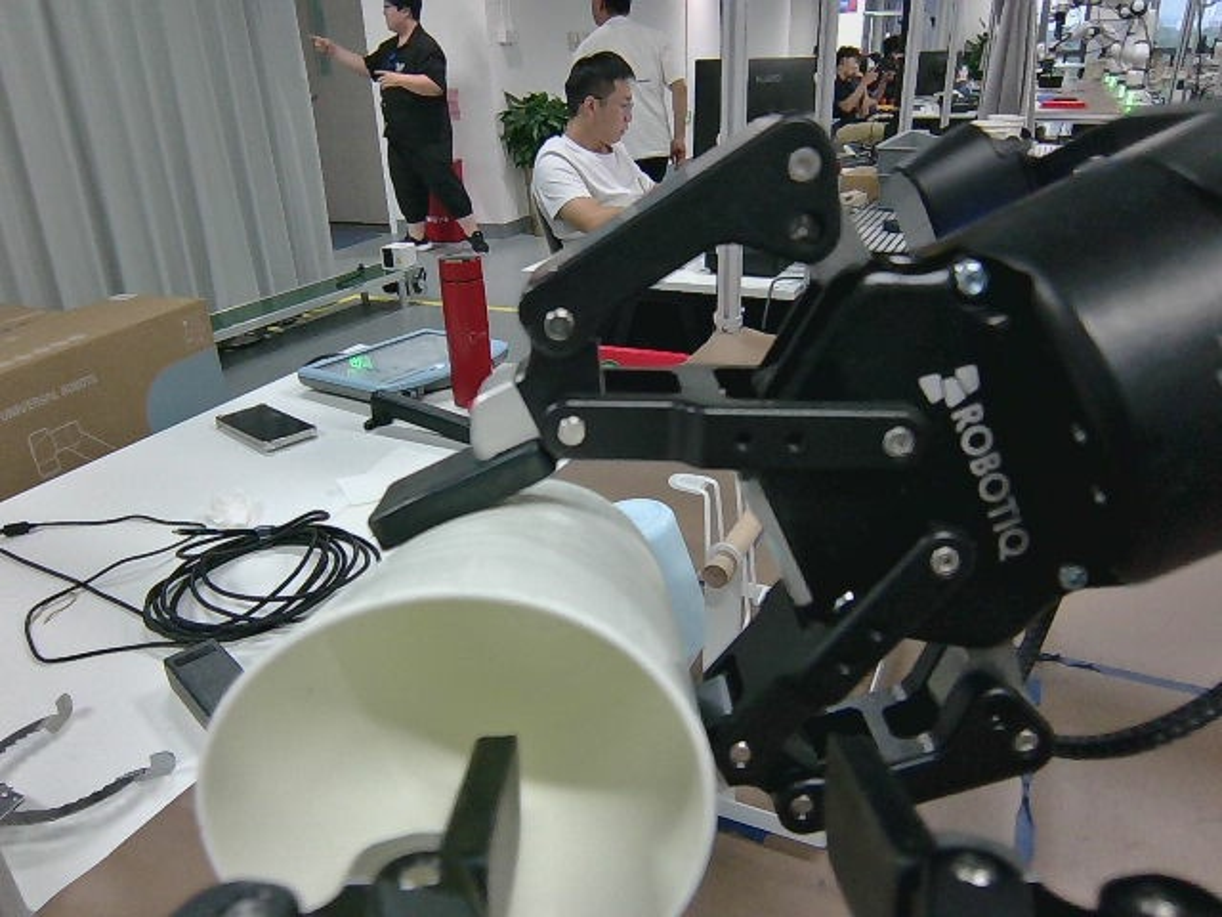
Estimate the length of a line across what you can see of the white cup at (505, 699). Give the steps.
True size ~ 8.2 cm
Edges: (224, 699), (692, 699)
Size in the image = 692 - 224 = 468 px
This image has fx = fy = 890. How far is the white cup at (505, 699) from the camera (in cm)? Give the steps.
Depth = focal length * true size / size in the image = 890 * 8.2 / 468 = 15.6 cm
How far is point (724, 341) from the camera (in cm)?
133.2
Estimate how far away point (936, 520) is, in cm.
16.7
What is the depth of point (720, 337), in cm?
135.3
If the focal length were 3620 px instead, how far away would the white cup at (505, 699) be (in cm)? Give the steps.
Depth = focal length * true size / size in the image = 3620 * 8.2 / 468 = 63.4 cm
